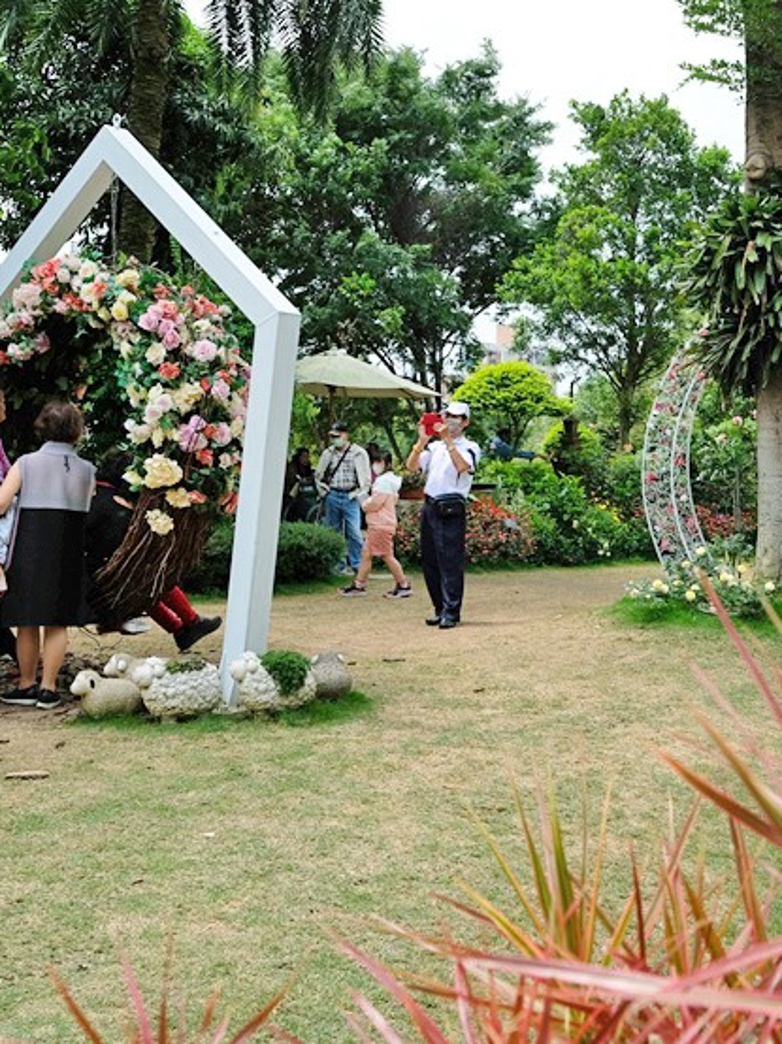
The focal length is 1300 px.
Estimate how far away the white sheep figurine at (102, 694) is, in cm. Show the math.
Opposite edges: (71, 693), (140, 693)
Physical size ~ 37.2 cm
Size in pixels = 140 - 71 = 69 px
Distance from the camera = focal length * physical size / size in pixels = 1300 * 37.2 / 69 = 700.9 cm
